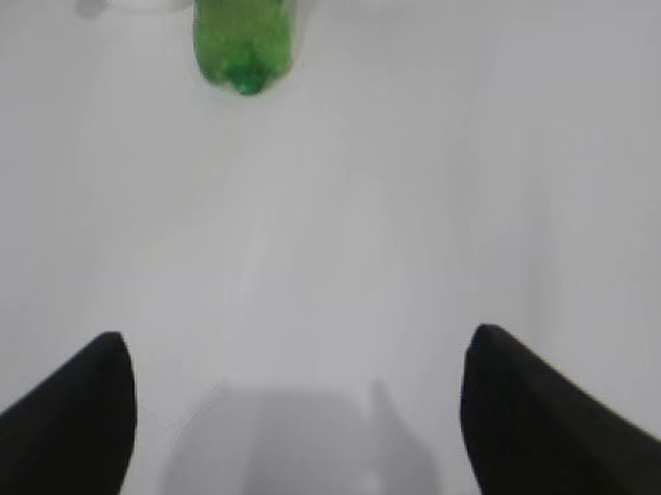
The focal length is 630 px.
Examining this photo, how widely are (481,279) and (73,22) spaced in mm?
307

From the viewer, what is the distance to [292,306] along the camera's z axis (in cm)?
30.5

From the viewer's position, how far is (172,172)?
13.67 inches

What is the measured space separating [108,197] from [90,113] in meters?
0.065

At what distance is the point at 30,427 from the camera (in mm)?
84

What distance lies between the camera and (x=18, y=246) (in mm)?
319

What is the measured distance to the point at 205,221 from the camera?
0.330m

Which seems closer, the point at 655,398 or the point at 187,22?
the point at 655,398

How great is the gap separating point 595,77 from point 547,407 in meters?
0.353

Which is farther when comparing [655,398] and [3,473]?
[655,398]

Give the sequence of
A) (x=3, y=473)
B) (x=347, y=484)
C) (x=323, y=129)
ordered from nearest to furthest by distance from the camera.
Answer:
1. (x=3, y=473)
2. (x=347, y=484)
3. (x=323, y=129)

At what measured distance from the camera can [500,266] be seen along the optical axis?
32.0cm

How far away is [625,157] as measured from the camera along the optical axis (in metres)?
0.359

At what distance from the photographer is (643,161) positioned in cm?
35.8

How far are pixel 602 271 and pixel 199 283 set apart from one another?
201 millimetres

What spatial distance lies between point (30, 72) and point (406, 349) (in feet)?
0.935

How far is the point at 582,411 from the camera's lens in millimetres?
89

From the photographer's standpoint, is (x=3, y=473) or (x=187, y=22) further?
(x=187, y=22)

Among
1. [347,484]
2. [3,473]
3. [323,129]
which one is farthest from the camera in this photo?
[323,129]

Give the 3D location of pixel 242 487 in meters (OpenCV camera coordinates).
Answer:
(-0.037, 0.100, 0.261)

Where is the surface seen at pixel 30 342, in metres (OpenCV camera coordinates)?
(-0.141, 0.045, 0.292)

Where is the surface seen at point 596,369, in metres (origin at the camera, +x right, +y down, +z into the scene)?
(0.121, 0.055, 0.293)

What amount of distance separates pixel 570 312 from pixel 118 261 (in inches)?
8.82
